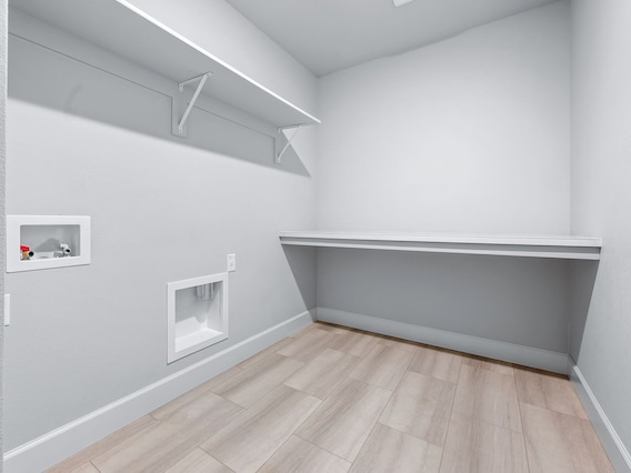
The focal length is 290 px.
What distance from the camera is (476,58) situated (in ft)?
6.85

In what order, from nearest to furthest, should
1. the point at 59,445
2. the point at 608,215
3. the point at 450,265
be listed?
1. the point at 59,445
2. the point at 608,215
3. the point at 450,265

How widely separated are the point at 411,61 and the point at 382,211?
1.17m

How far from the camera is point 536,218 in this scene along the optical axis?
1.93 m

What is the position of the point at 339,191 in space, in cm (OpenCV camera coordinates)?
(21, -41, 264)

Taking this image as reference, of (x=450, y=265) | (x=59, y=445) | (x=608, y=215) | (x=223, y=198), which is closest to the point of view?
(x=59, y=445)

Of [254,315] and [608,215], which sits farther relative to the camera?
[254,315]

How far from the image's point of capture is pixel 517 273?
201 cm

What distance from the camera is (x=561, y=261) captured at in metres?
1.89

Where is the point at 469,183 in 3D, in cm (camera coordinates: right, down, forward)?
(108, -37, 212)

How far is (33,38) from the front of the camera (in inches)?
39.3

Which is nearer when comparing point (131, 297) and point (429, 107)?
point (131, 297)

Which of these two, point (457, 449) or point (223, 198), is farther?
point (223, 198)

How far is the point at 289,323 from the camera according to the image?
7.77 ft

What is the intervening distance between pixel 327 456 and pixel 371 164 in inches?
79.9

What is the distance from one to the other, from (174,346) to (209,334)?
244mm

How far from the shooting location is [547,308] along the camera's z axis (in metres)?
1.93

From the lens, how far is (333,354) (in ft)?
6.70

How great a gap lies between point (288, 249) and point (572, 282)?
185cm

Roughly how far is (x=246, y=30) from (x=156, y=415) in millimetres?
2317

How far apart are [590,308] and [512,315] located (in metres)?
0.55

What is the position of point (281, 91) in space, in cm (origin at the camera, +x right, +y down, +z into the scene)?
(-27, -113, 225)

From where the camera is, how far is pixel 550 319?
192cm
